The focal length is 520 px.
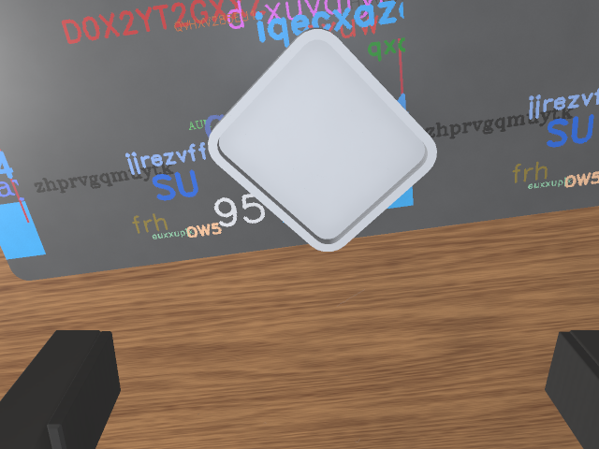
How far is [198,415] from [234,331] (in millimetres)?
93

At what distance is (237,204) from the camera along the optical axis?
0.355 m

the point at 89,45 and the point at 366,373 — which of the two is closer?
the point at 89,45

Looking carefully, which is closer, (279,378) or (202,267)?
(202,267)

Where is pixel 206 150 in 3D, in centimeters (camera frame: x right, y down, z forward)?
(-6.1, -4.8, 33.8)

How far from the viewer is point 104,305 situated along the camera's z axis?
38.9 centimetres

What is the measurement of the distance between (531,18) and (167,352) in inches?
13.52

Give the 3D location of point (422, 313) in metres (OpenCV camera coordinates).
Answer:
(0.094, 0.068, 0.397)

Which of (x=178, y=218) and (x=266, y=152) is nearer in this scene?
(x=266, y=152)

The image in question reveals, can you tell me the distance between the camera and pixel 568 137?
338 millimetres

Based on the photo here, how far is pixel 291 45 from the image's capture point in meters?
0.301

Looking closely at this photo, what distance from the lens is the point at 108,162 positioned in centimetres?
34.1

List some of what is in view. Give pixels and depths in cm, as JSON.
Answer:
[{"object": "tray", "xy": [321, 142], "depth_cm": 33.4}]

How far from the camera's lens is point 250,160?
33.8 centimetres

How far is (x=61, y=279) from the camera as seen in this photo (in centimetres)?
37.9

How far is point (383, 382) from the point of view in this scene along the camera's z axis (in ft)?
1.393

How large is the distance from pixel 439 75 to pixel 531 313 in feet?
0.658
